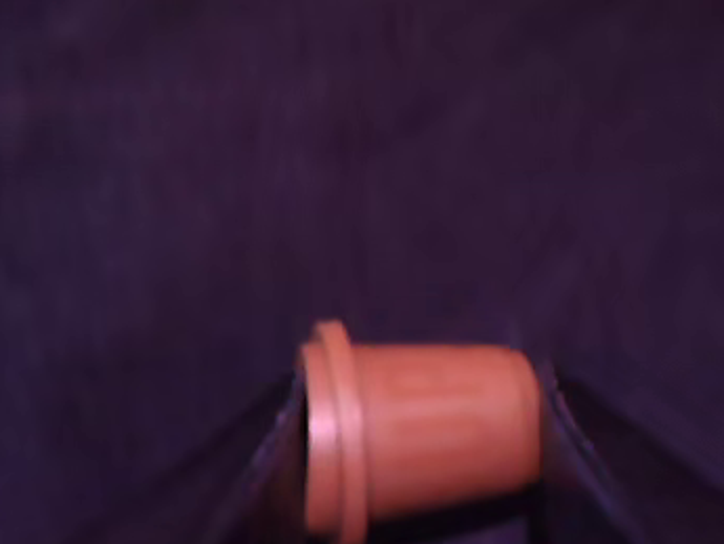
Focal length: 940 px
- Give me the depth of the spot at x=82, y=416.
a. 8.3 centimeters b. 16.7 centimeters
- b
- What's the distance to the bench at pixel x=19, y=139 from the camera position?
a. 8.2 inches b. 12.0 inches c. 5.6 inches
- a
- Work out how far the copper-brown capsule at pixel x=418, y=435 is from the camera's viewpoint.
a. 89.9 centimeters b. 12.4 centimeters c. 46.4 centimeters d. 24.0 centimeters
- b
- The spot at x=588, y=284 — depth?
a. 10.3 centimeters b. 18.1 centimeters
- b
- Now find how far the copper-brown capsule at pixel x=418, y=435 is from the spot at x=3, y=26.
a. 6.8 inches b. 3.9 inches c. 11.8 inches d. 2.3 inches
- a
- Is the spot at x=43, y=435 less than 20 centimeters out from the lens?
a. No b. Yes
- b
